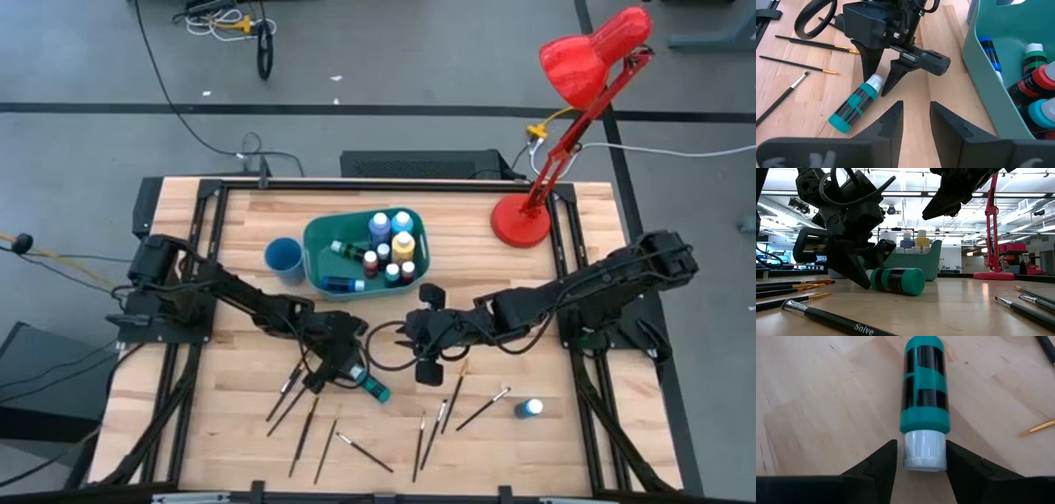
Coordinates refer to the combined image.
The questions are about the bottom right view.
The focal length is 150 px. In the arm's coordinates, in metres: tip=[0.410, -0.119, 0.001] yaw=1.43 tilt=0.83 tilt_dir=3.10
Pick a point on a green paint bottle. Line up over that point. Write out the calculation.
Green paint bottle: pixel (925, 387)
Going straight down, the gripper lands at: (920, 447)
Offset right in the picture ≈ 0.005 m
Offset up in the picture ≈ 0.029 m
Picture right, in the arm's axes = (cos(yaw), sin(yaw)) = (cos(1.43), sin(1.43)) = (0.140, 0.990)
Picture up, in the arm's axes = (-sin(yaw), cos(yaw)) = (-0.990, 0.140)
Move = offset right × picture right + offset up × picture up = 0.005 × (0.140, 0.990) + 0.029 × (-0.990, 0.140) = (-0.028, 0.009) m
Goal = tip + move = (0.410, -0.119) + (-0.028, 0.009) = (0.382, -0.110) m
Distance to move = √((-0.028)² + 0.009²) = 0.029 m
Lined up to begin with (within 0.02 m)? 0.029 ≥ 0.02, so no
